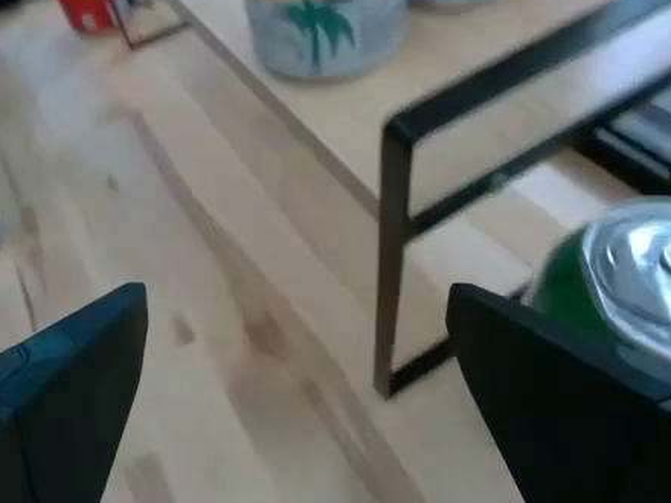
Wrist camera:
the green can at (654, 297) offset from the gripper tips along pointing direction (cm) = 2.1
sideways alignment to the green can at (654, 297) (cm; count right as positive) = +9.4
